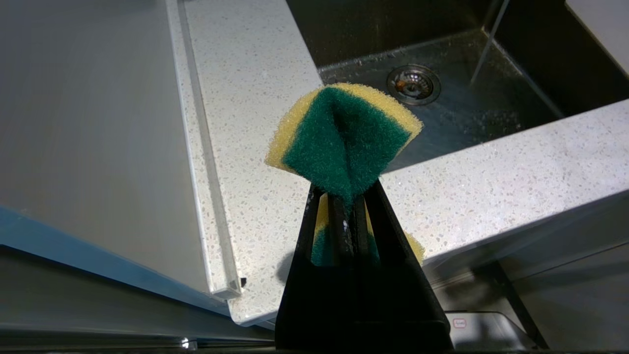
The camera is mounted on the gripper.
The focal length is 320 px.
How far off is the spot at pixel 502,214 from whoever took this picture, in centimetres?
31.8 centimeters
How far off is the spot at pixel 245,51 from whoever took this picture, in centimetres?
41.4 centimeters
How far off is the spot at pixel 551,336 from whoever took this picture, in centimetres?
87.9 centimeters
